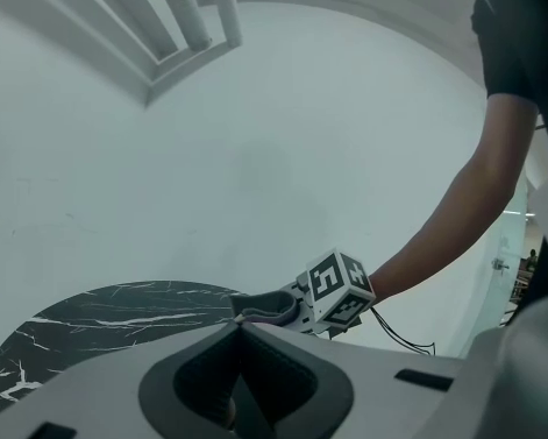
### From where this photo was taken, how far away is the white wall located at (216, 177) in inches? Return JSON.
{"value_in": 30.9}

